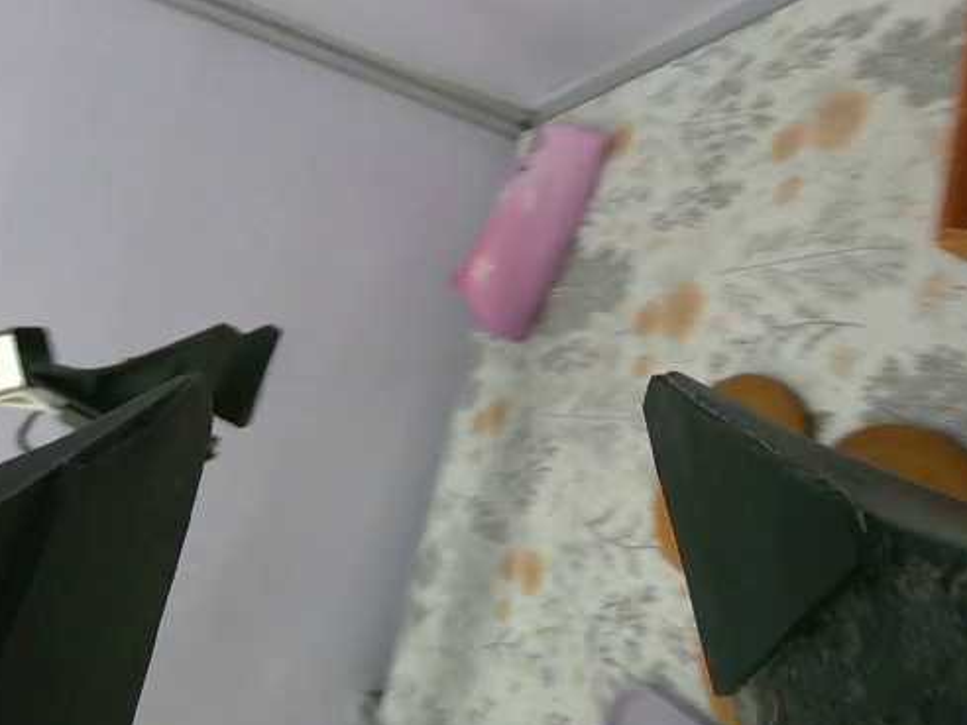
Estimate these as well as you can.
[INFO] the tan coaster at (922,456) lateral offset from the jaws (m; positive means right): +0.236
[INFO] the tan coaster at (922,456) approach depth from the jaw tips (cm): 9.3
